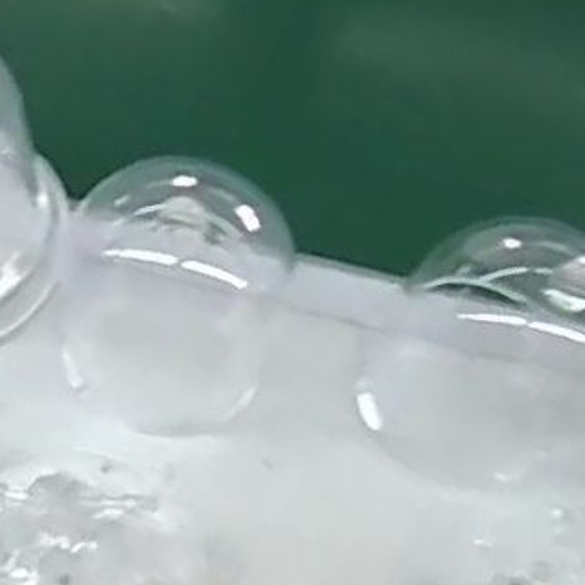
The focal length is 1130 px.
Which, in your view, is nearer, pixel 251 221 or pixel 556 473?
pixel 251 221

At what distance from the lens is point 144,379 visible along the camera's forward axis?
670 millimetres

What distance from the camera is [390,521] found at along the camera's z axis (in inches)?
26.08

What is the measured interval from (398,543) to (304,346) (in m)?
0.125

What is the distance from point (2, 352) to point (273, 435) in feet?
0.547

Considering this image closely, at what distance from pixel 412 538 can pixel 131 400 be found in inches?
7.10

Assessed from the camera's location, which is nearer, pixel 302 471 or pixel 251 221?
pixel 251 221

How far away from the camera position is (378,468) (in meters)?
0.670

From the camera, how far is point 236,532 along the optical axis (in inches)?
26.06

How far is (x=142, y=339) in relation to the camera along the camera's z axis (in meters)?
0.671

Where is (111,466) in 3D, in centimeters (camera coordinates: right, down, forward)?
(-10.0, 9.6, 62.3)

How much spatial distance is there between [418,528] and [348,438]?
64mm

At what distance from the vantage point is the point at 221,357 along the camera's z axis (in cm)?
68.0

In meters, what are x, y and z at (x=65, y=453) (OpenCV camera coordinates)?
(-0.132, 0.094, 0.655)

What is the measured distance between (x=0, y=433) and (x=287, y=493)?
0.171m

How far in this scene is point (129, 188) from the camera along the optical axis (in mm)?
584

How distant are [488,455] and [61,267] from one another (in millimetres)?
271

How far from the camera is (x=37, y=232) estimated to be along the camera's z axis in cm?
64.3

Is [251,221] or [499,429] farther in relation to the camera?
[499,429]

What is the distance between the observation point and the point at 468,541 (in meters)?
0.660

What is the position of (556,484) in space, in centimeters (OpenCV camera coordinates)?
(15.1, 11.0, 67.3)
